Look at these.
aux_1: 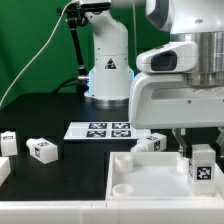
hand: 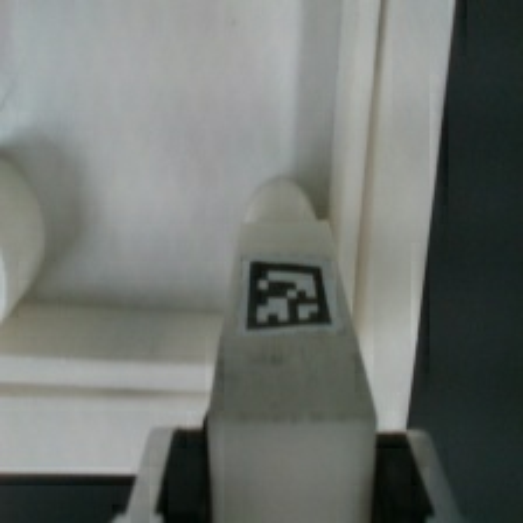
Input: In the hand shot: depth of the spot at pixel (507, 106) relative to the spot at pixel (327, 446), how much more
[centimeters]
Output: 8.0 cm
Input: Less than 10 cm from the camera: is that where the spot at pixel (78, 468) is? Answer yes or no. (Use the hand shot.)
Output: No
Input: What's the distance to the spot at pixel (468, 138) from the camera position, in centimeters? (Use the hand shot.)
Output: 15.0 cm
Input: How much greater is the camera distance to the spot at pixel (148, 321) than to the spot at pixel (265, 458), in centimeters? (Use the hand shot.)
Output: 8.5 cm
